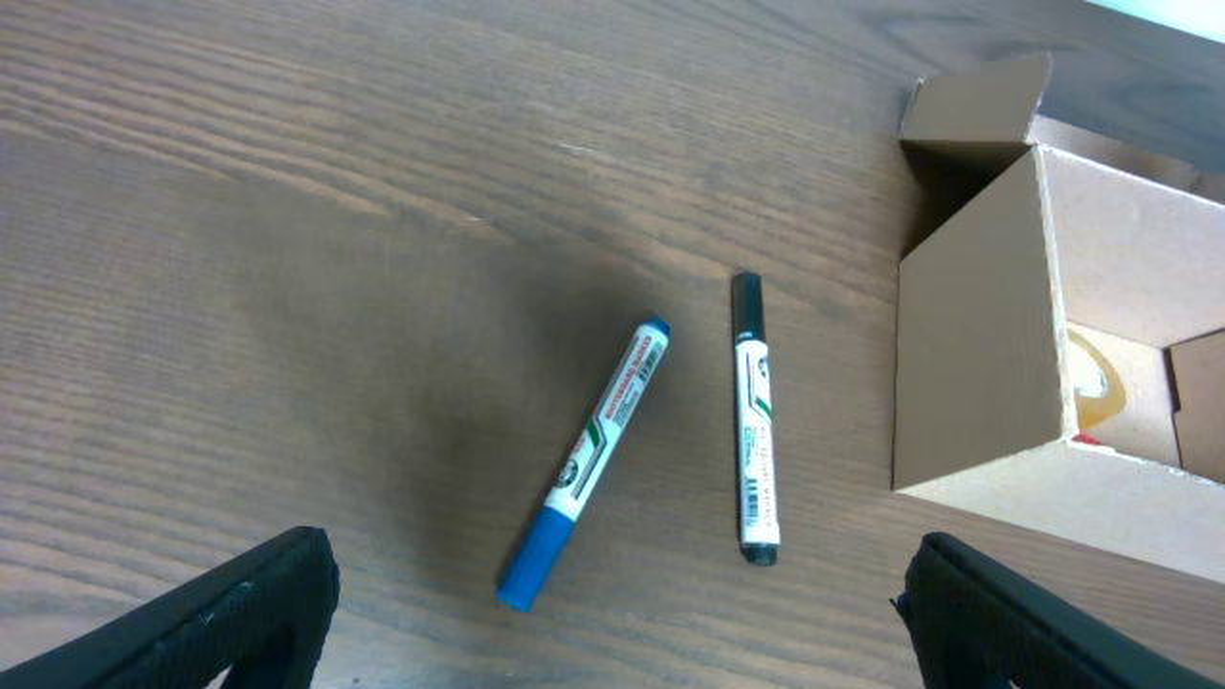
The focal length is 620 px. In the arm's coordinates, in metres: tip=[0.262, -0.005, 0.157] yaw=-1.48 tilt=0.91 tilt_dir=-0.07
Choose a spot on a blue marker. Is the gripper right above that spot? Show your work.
Blue marker: at (550, 533)
Spot straight below the gripper: (527, 605)
Error right in the image ≈ 0.007 m
Error up in the image ≈ 0.026 m
Image right, in the arm's axes = (cos(yaw), sin(yaw)) = (cos(-1.48), sin(-1.48)) = (0.091, -0.996)
Image up, in the arm's axes = (-sin(yaw), cos(yaw)) = (0.996, 0.091)
Move = error right × image right + error up × image up = 0.007 × (0.091, -0.996) + 0.026 × (0.996, 0.091) = (0.027, -0.005) m
New position = tip + move = (0.262, -0.005) + (0.027, -0.005) = (0.289, -0.010) m
Distance to move = √(0.027² + (-0.005)²) = 0.027 m
Lined up (within 0.02 m)? 0.027 ≥ 0.02, so no
